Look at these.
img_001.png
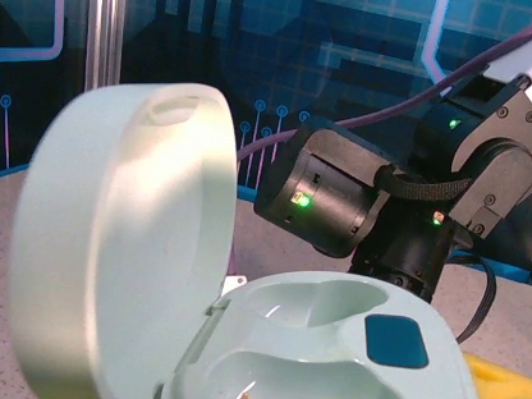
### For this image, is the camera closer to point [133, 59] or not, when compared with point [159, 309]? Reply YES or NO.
NO

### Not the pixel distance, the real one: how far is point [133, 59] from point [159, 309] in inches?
32.3

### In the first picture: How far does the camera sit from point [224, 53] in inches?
30.5

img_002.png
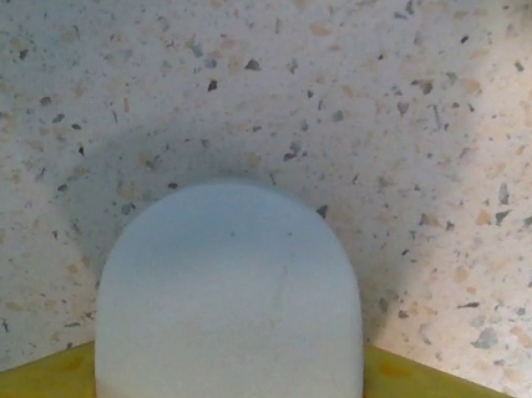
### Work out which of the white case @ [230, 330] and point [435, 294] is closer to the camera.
white case @ [230, 330]

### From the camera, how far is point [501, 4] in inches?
3.6

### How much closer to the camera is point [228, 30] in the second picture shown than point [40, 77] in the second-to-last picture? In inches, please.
25.9

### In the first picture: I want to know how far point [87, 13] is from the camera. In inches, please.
31.3

